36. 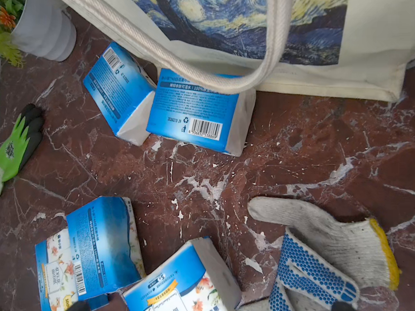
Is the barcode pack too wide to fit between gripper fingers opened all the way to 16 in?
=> no
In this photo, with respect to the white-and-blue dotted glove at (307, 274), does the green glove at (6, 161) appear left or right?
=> left
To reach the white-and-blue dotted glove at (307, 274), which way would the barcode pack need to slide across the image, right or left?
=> right
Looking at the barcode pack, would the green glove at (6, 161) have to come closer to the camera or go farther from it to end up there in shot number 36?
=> closer
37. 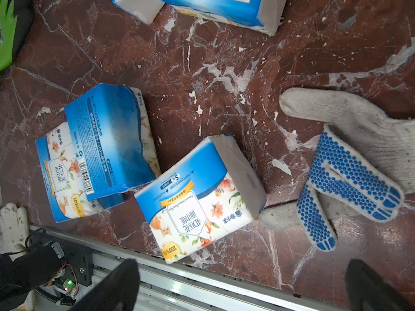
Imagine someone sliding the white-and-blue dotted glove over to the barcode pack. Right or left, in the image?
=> left
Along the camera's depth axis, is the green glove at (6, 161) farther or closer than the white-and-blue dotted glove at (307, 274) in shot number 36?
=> farther
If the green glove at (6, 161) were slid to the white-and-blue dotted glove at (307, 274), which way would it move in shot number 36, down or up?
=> down
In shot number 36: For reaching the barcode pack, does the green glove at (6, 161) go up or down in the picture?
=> down
